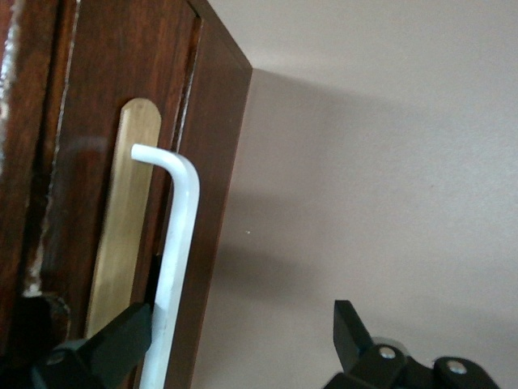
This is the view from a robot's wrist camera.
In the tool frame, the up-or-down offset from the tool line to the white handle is 0.07 m up.
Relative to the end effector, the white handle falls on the left.
